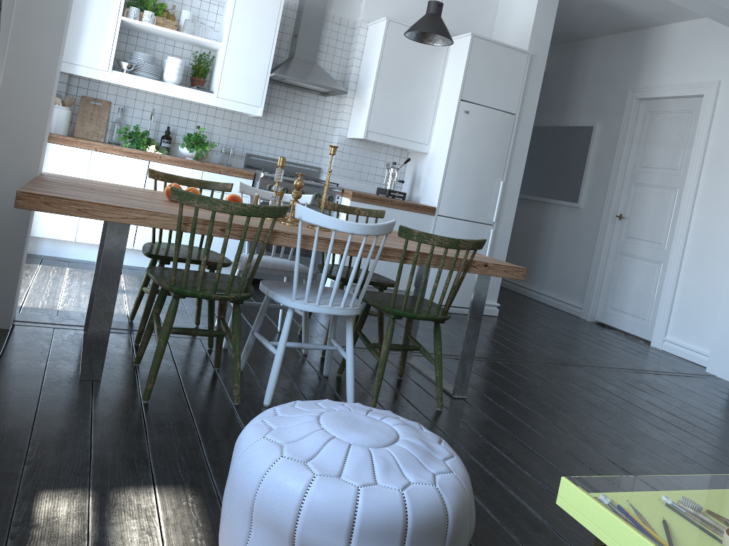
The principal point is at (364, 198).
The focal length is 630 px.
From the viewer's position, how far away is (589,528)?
4.45ft

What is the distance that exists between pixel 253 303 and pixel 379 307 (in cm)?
89

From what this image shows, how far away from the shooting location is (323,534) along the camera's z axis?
1272mm

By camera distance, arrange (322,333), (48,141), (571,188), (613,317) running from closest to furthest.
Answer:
(322,333) → (48,141) → (613,317) → (571,188)

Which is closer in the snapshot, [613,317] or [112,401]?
[112,401]

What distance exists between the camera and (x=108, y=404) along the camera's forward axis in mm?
2286

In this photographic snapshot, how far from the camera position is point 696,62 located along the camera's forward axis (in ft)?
19.2

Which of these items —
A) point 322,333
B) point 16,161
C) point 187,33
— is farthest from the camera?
point 187,33

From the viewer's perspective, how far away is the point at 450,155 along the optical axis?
17.4 ft

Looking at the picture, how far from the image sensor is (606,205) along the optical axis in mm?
6553

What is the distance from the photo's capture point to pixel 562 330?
5.67 metres

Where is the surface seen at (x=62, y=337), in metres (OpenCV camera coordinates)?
(-1.40, 0.64, 2.90)

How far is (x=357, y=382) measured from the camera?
311cm

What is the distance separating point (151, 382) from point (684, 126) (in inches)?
213

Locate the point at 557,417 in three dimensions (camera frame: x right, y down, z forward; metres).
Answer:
(0.97, 1.11, 3.16)

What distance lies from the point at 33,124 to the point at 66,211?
81cm

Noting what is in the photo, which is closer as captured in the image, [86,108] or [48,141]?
[48,141]

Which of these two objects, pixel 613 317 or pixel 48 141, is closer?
pixel 48 141

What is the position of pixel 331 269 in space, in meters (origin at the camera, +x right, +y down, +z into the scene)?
(-0.19, 0.41, 3.64)

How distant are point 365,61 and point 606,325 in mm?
3726

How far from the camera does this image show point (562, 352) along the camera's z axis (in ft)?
15.5

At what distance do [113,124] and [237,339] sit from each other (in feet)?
10.0

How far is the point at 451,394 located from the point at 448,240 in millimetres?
898
